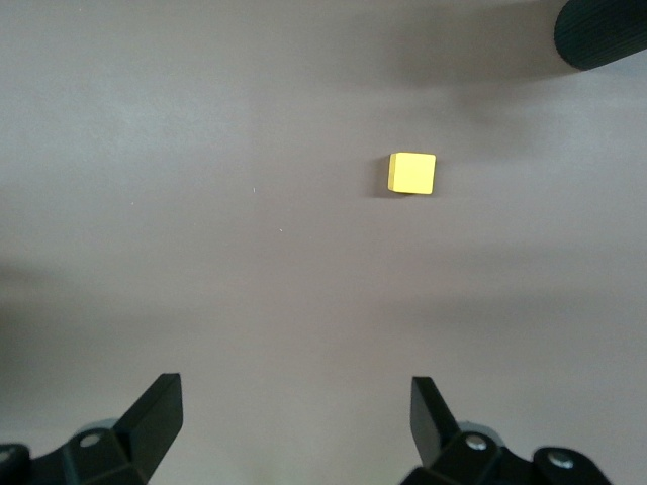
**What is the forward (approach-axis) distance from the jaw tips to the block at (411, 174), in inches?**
Approximately 13.5 inches.

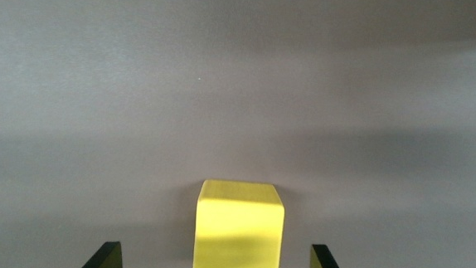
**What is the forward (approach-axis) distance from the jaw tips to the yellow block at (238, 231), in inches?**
Approximately 0.7 inches.

